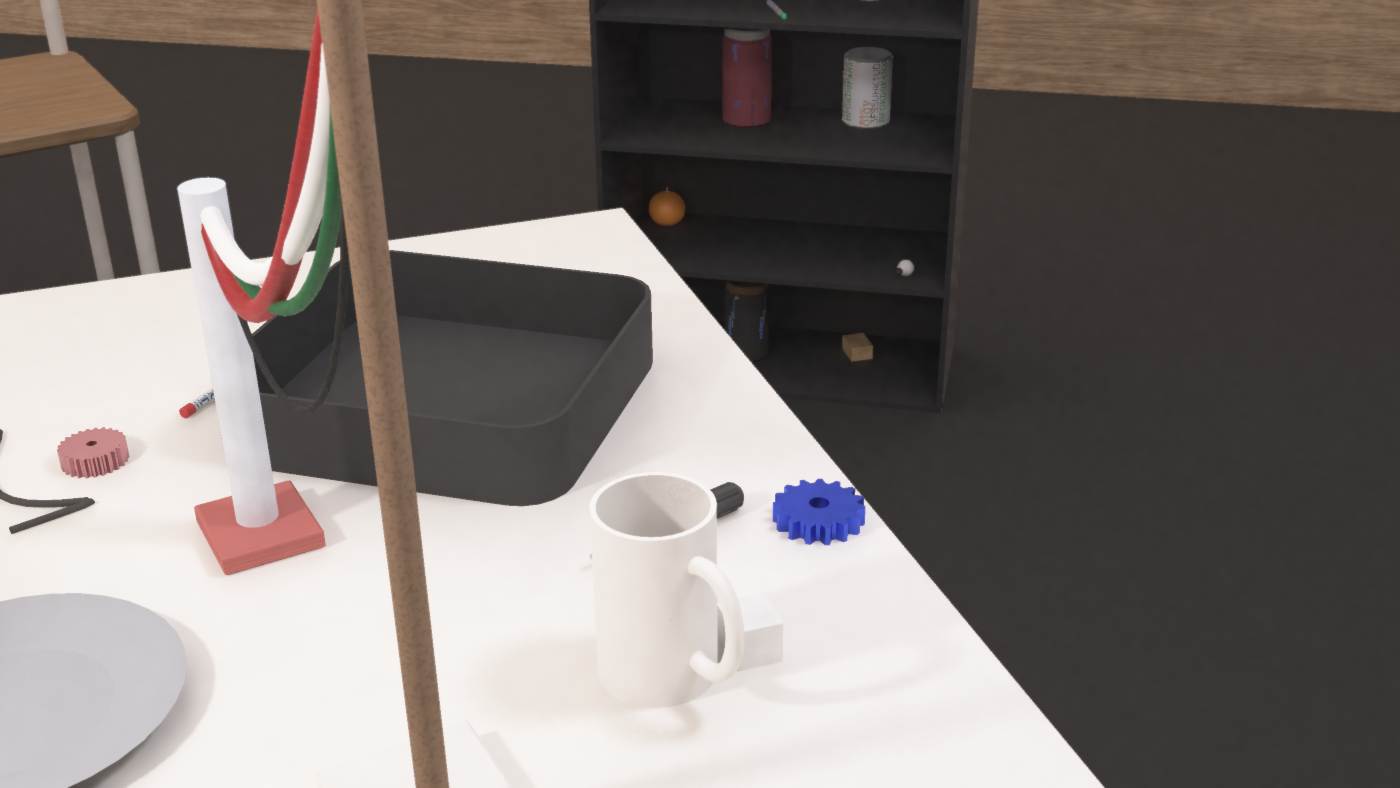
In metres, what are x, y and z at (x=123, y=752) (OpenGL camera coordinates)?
(-0.297, -0.184, -0.823)

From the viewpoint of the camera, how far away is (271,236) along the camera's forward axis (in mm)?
3167

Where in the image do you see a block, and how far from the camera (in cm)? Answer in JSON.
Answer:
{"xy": [756, 632], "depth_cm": 89.0}

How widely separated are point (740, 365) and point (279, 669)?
45.4 cm

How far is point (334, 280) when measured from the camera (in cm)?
125.2

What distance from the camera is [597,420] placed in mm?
1108

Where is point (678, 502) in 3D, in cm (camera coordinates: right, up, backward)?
(-1.2, -6.0, -88.2)

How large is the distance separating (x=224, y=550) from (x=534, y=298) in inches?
14.27

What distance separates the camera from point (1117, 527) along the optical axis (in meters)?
2.223

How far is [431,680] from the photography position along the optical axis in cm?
73.3

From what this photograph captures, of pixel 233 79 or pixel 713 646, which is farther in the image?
pixel 233 79

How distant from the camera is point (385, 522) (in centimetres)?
69.1

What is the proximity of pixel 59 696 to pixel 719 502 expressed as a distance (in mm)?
405

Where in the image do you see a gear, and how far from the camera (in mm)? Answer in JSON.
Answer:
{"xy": [819, 511], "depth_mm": 1019}

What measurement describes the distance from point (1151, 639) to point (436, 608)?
50.53 inches

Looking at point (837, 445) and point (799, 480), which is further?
point (837, 445)

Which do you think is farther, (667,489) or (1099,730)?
(1099,730)

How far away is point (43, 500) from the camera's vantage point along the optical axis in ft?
3.463

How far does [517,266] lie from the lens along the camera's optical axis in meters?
1.250
